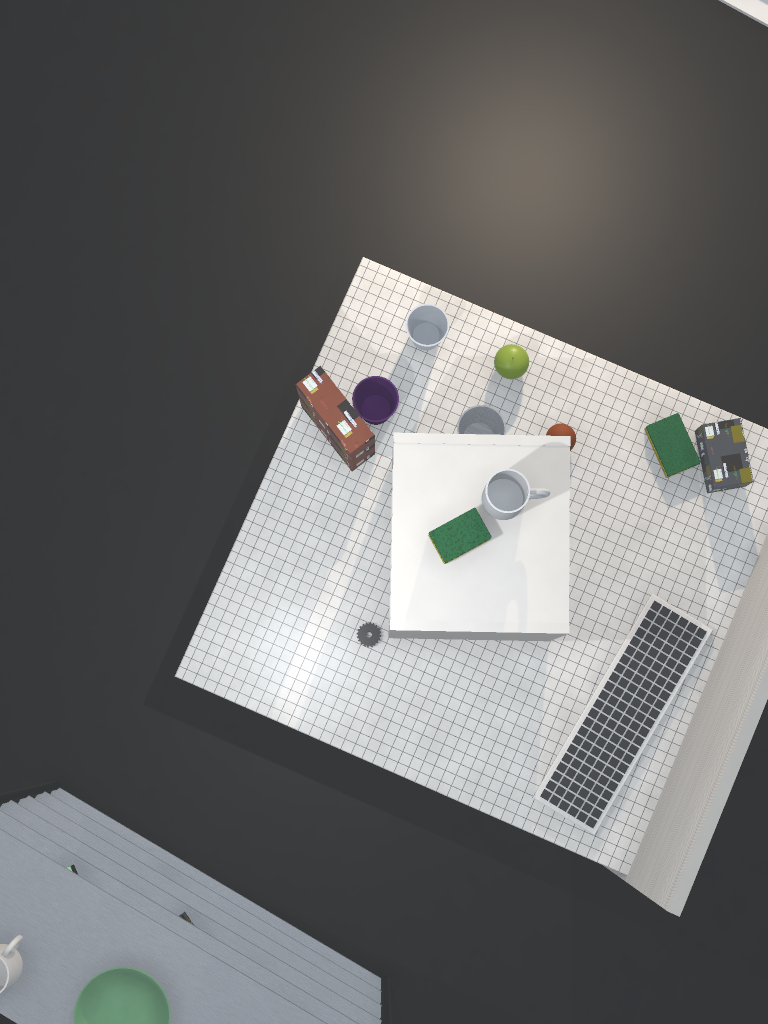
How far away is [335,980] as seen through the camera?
3.339 metres

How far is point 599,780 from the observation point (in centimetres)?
291.2

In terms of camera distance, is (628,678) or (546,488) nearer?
(546,488)

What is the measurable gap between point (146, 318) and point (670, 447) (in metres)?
1.447

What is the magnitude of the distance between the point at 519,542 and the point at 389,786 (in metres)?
1.227

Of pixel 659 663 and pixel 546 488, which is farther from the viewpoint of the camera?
pixel 659 663

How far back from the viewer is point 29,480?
12.481ft

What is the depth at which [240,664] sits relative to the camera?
2952mm

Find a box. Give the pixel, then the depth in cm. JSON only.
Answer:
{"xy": [724, 455], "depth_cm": 292.9}

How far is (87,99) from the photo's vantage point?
391.7 centimetres

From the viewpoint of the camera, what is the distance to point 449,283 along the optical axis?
12.679 feet

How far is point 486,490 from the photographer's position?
2.574 m

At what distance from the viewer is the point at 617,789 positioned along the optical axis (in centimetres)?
291.3

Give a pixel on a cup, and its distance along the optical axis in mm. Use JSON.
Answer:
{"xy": [375, 399], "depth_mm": 3008}

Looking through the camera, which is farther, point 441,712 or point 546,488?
point 441,712

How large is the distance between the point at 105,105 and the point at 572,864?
213.0 centimetres

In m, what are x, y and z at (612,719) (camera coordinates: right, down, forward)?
(0.416, 0.378, 2.928)

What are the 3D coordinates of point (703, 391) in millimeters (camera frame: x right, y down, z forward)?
(763, -288, 3835)

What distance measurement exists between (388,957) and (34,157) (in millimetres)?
2079
